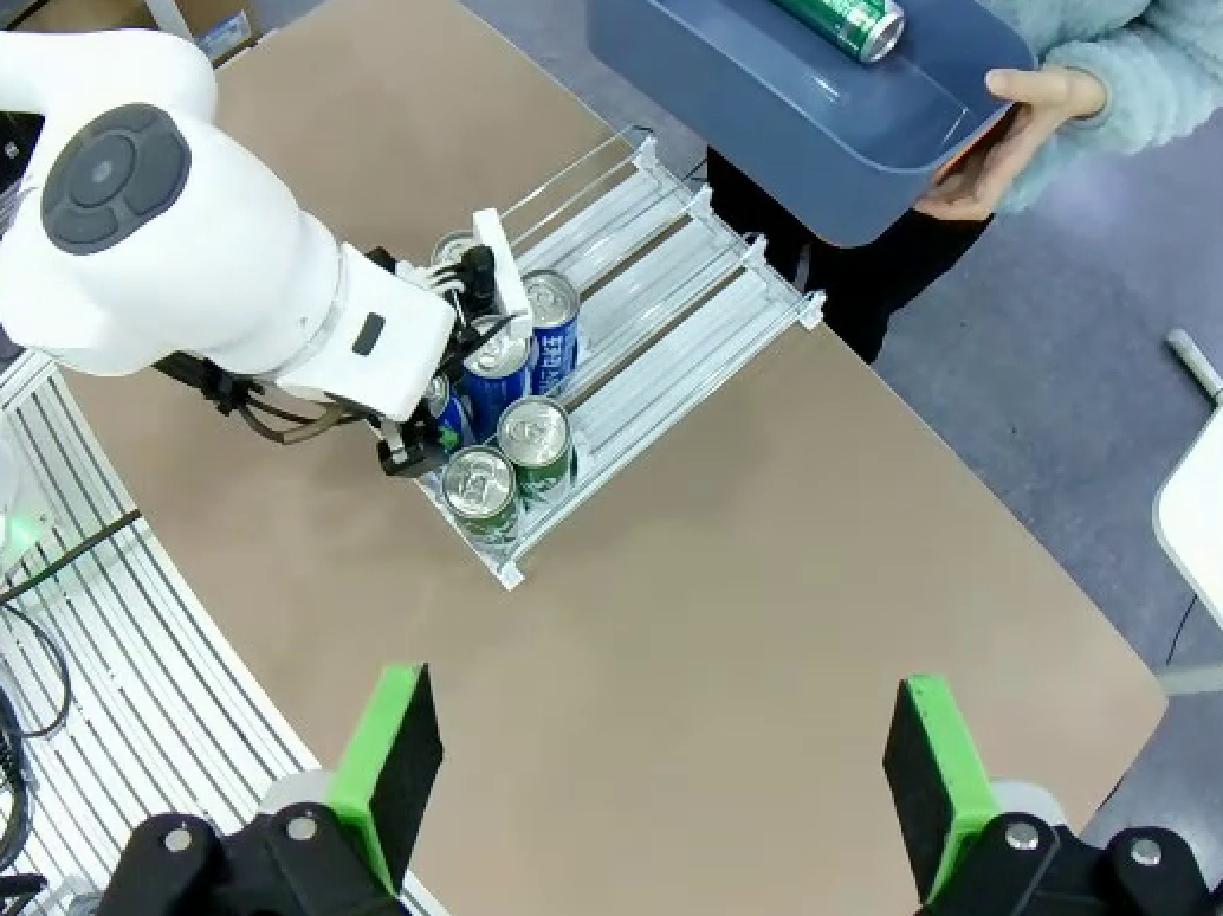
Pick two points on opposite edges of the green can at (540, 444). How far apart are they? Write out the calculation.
Real size ≈ 4.6 cm
Edge pixels: (509, 460), (568, 431)
Apparent size = √((568 − 509)² + (460 − 431)²) = 66 px
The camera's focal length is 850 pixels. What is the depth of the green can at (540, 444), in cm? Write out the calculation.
Distance = focal length × real size ÷ apparent size = 850 × 4.6 ÷ 66 = 59.2 cm
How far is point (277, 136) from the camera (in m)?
0.808
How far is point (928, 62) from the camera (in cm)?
59.9
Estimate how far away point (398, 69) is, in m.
0.840
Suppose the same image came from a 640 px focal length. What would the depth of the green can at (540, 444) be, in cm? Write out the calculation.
Distance = focal length × real size ÷ apparent size = 640 × 4.6 ÷ 66 = 44.6 cm
